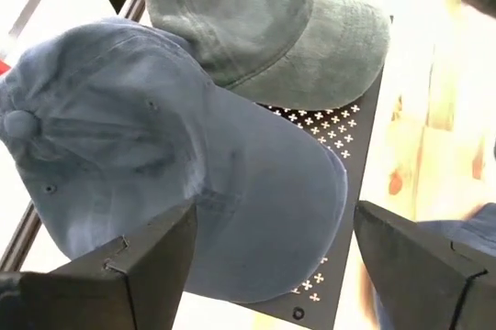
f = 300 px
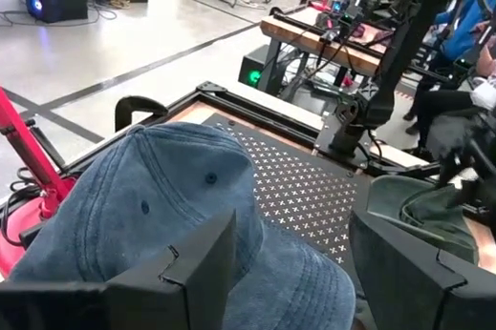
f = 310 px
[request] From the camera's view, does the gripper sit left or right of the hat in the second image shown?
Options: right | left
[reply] right
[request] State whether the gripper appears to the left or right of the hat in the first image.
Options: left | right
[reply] right
